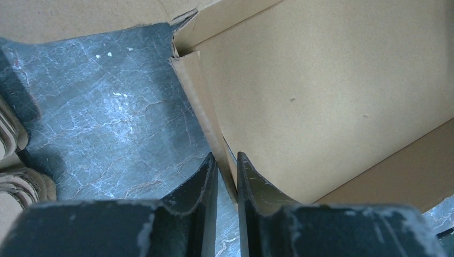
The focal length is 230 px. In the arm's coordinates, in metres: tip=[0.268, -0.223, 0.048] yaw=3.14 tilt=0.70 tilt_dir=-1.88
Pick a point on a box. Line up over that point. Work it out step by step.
Box: pixel (316, 77)
Spot straight below the gripper: (216, 141)
Gap right in the picture ≈ 0.086 m
Gap up in the picture ≈ 0.050 m
Picture right, in the arm's axes = (cos(yaw), sin(yaw)) = (cos(3.14), sin(3.14)) = (-1.000, 0.002)
Picture up, in the arm's axes = (-sin(yaw), cos(yaw)) = (-0.002, -1.000)
Move = gap right × picture right + gap up × picture up = 0.086 × (-1.000, 0.002) + 0.050 × (-0.002, -1.000) = (-0.086, -0.050) m
Target = tip + move = (0.268, -0.223) + (-0.086, -0.050) = (0.182, -0.273) m
Distance to move = √((-0.086)² + (-0.050)²) = 0.099 m
Already lined up (within 0.02 m)? 0.099 ≥ 0.02, so no
